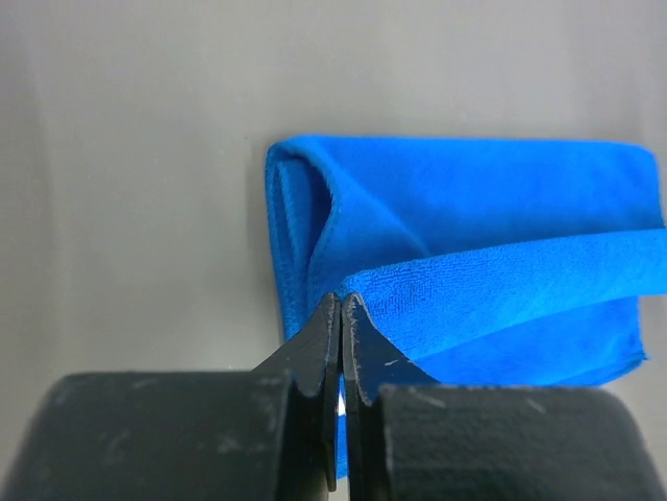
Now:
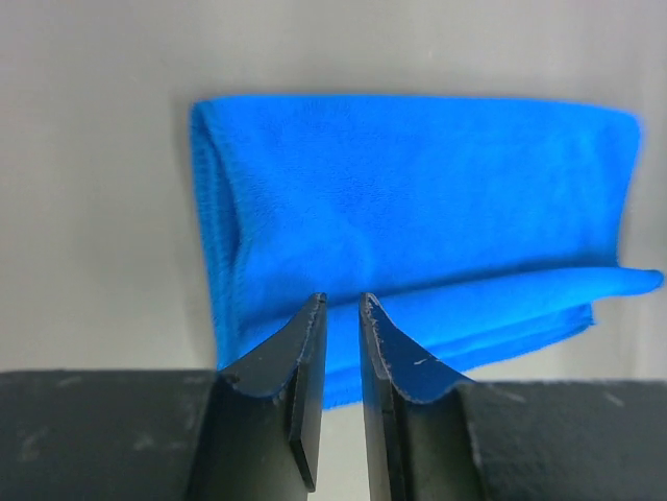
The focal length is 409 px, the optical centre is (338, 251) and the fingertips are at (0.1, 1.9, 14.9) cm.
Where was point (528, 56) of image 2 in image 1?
[544, 113]
